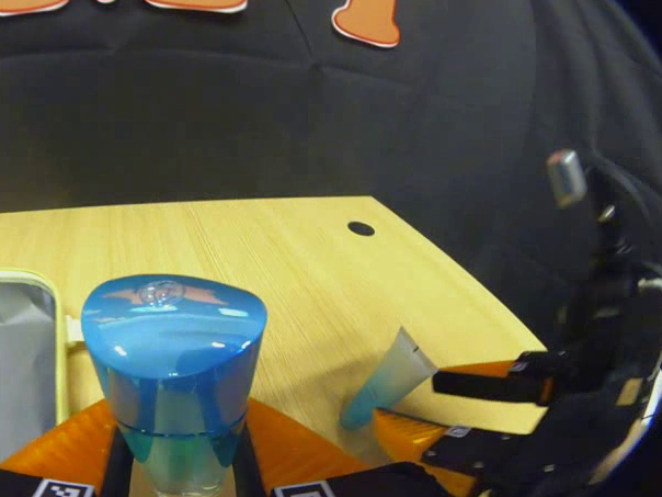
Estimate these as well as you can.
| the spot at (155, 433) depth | 7.7 centimeters |
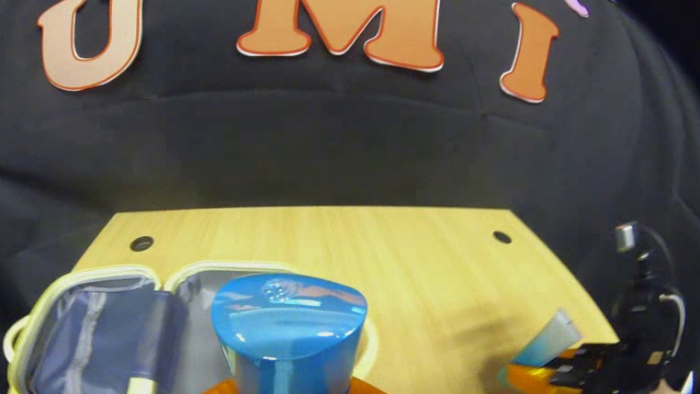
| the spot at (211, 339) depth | 34.7 centimeters |
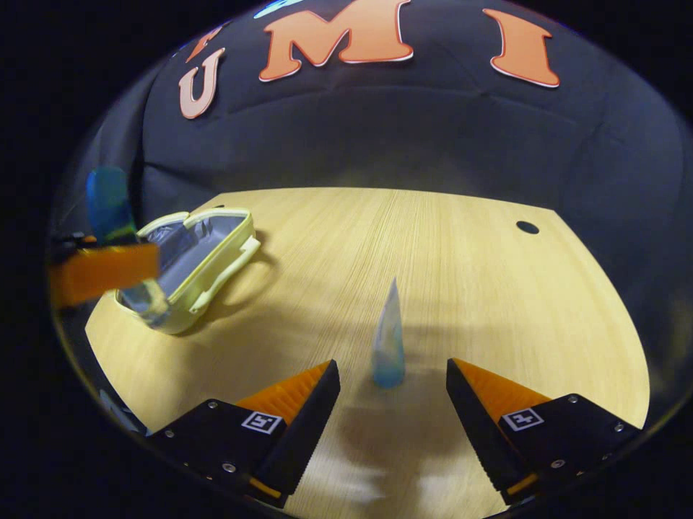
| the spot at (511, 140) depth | 34.8 centimeters |
